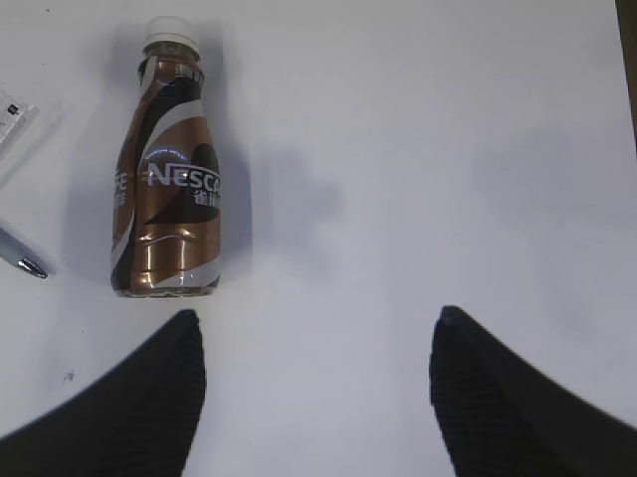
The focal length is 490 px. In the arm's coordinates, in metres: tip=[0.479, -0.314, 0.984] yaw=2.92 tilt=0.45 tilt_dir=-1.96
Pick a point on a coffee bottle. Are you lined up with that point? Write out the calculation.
Coffee bottle: pixel (166, 218)
Spot straight below the gripper: (285, 264)
Gap right in the picture ≈ -0.063 m
Gap up in the picture ≈ 0.029 m
Picture right, in the arm's axes = (cos(yaw), sin(yaw)) = (cos(2.92), sin(2.92)) = (-0.976, 0.220)
Picture up, in the arm's axes = (-sin(yaw), cos(yaw)) = (-0.220, -0.976)
Move = gap right · picture right + gap up · picture up = -0.063 · (-0.976, 0.220) + 0.029 · (-0.220, -0.976) = (0.055, -0.042) m
Target = tip + move = (0.479, -0.314) + (0.055, -0.042) = (0.534, -0.356) m
Length of the move = √(0.055² + (-0.042)²) = 0.069 m
Lined up (within 0.02 m)? 0.069 ≥ 0.02, so no
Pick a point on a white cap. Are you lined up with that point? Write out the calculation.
White cap: pixel (162, 29)
Spot straight below the gripper: (285, 264)
Gap right in the picture ≈ -0.072 m
Gap up in the picture ≈ 0.141 m
Picture right, in the arm's axes = (cos(yaw), sin(yaw)) = (cos(2.92), sin(2.92)) = (-0.976, 0.220)
Picture up, in the arm's axes = (-sin(yaw), cos(yaw)) = (-0.220, -0.976)
Move = gap right · picture right + gap up · picture up = -0.072 · (-0.976, 0.220) + 0.141 · (-0.220, -0.976) = (0.039, -0.153) m
Target = tip + move = (0.479, -0.314) + (0.039, -0.153) = (0.518, -0.467) m
Length of the move = √(0.039² + (-0.153)²) = 0.158 m
Lined up (within 0.02 m)? 0.158 ≥ 0.02, so no
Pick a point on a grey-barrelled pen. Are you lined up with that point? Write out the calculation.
Grey-barrelled pen: pixel (14, 252)
Spot straight below the gripper: (285, 264)
Gap right in the picture ≈ -0.160 m
Gap up in the picture ≈ 0.009 m
Picture right, in the arm's axes = (cos(yaw), sin(yaw)) = (cos(2.92), sin(2.92)) = (-0.976, 0.220)
Picture up, in the arm's axes = (-sin(yaw), cos(yaw)) = (-0.220, -0.976)
Move = gap right · picture right + gap up · picture up = -0.160 · (-0.976, 0.220) + 0.009 · (-0.220, -0.976) = (0.154, -0.044) m
Target = tip + move = (0.479, -0.314) + (0.154, -0.044) = (0.633, -0.358) m
Length of the move = √(0.154² + (-0.044)²) = 0.160 m
Lined up (within 0.02 m)? 0.160 ≥ 0.02, so no
